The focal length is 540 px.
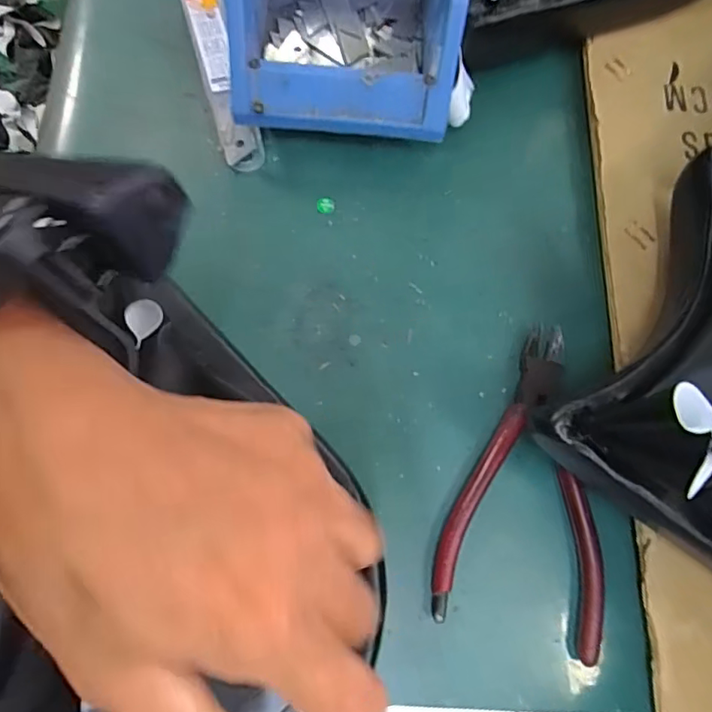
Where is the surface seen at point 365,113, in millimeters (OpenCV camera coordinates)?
(5, -131, 286)

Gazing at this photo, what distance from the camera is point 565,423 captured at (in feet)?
0.727

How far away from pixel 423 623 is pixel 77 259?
0.212 metres

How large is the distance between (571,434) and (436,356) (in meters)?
0.086

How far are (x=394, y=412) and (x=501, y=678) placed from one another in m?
0.130

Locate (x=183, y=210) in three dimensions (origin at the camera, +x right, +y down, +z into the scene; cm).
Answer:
(-5.5, -4.6, 16.9)

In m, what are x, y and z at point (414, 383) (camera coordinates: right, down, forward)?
(0.031, 0.014, 0.281)

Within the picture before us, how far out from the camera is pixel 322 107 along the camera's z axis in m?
0.286

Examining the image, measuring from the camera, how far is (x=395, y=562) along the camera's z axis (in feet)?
0.854

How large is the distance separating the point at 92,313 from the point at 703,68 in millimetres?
382

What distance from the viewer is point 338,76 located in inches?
10.92

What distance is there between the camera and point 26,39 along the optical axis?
110.7 cm

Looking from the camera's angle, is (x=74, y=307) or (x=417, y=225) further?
(x=417, y=225)

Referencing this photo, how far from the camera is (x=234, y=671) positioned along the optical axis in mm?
130

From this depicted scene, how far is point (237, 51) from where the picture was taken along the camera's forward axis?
0.884 ft

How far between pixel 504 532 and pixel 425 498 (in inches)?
1.61

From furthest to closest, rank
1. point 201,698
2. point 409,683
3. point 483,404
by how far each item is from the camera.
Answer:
point 483,404 > point 409,683 > point 201,698

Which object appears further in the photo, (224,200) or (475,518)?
(224,200)

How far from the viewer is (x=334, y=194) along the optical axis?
308 mm

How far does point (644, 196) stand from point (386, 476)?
0.219 meters

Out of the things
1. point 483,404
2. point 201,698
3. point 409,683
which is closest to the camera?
point 201,698

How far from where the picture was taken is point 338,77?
0.911ft
